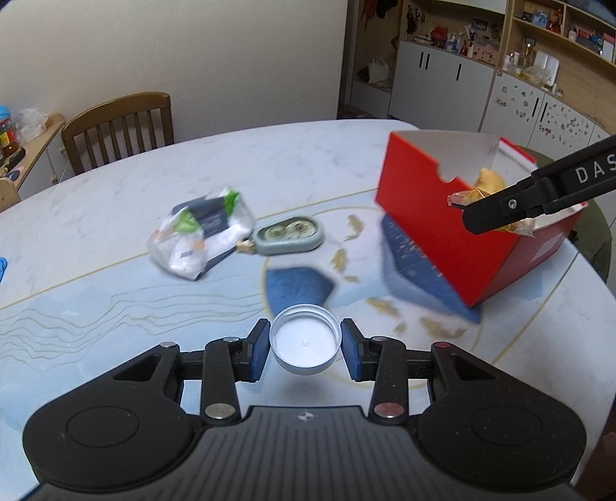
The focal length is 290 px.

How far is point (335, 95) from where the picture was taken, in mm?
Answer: 1307 mm
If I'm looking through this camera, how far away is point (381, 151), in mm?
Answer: 527 mm
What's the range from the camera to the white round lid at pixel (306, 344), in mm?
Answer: 150 mm
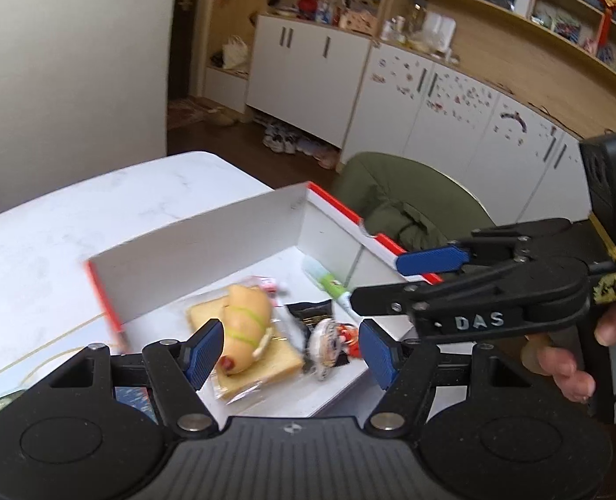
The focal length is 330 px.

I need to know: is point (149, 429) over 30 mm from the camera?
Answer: Yes
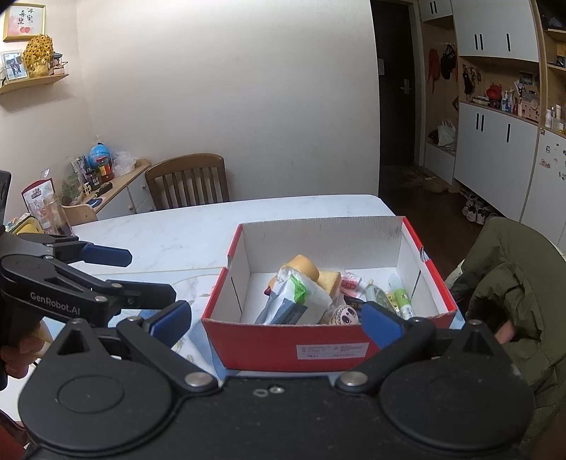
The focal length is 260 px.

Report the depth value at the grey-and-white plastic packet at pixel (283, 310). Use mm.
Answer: 278 mm
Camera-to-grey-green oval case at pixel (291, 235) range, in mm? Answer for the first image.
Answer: 318 mm
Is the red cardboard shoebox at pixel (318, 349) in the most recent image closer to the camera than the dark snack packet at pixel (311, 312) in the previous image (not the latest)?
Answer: Yes
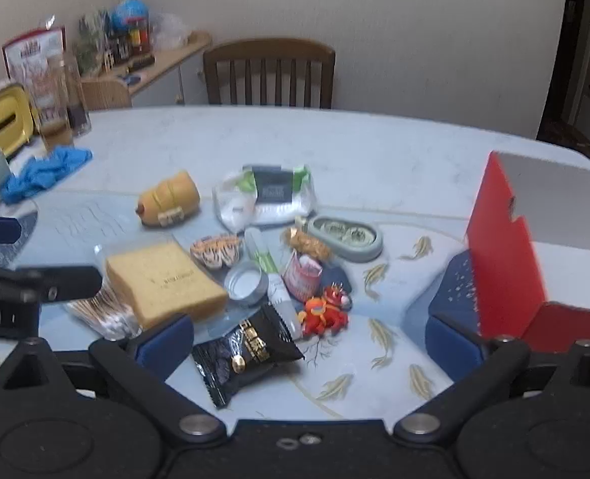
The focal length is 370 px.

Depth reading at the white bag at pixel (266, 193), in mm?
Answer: 412 mm
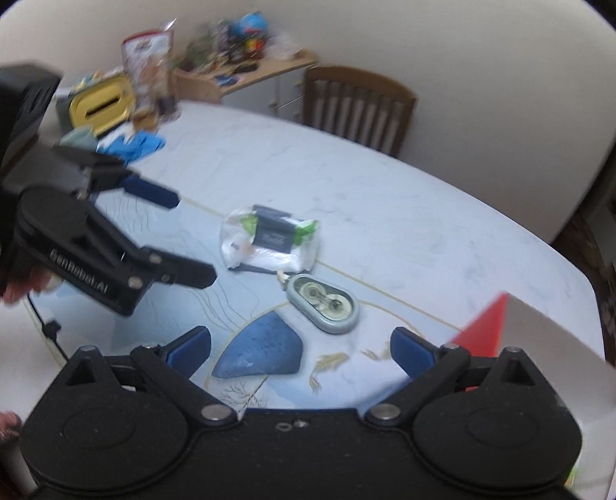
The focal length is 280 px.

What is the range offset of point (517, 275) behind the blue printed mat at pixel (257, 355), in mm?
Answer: 87 mm
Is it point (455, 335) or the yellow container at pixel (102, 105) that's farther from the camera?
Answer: The yellow container at pixel (102, 105)
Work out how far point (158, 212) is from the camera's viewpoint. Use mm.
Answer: 379 mm
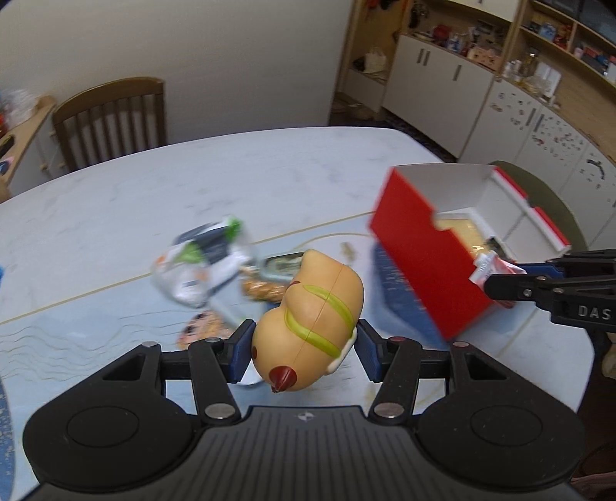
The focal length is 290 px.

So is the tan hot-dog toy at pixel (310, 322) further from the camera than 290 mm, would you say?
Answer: No
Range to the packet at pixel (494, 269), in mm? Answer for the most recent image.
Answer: 194 mm
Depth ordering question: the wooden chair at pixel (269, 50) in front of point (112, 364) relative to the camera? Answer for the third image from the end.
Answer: No
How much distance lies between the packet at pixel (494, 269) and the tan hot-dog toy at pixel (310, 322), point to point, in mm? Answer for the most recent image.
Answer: 165 mm
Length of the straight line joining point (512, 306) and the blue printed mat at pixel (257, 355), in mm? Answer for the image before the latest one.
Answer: 240 mm
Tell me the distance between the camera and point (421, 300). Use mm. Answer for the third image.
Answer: 317 mm
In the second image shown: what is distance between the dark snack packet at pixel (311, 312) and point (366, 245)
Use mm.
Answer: 96 mm
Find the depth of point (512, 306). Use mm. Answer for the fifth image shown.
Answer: 197 mm
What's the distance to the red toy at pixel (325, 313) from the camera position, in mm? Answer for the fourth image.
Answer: 308 mm
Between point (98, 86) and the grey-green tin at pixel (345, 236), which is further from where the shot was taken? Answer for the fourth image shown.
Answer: Point (98, 86)
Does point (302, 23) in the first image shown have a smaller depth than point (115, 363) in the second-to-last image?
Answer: No
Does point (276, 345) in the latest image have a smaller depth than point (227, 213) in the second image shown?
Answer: Yes
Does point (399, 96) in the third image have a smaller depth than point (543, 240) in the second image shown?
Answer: No
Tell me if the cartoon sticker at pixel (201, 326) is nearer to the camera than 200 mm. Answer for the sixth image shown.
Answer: No
